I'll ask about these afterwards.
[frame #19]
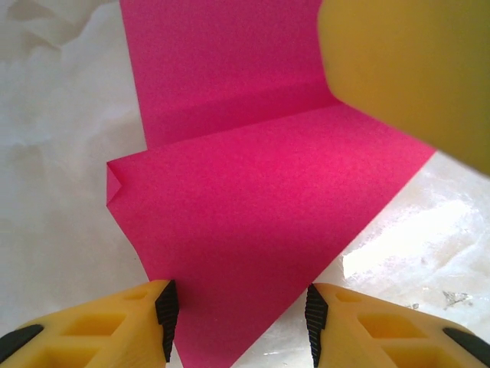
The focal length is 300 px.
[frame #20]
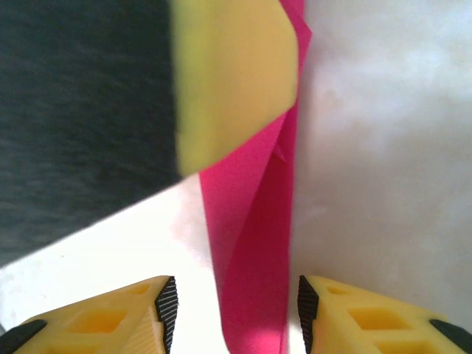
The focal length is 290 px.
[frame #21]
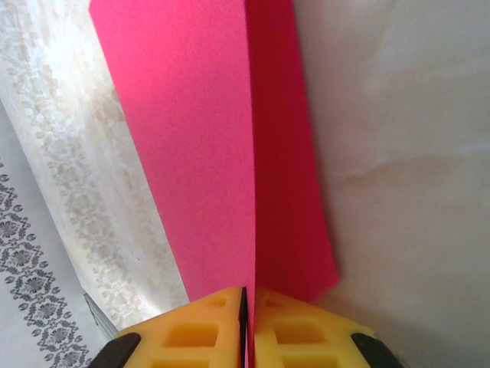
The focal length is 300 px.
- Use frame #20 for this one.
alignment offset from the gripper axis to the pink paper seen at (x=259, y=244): 7 millimeters to the right / 10 millimeters up
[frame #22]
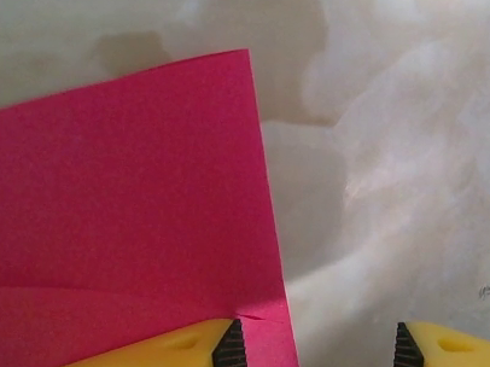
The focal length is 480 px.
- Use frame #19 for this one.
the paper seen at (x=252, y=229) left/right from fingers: 3 millimeters to the right
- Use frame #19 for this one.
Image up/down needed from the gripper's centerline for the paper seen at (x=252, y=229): Up
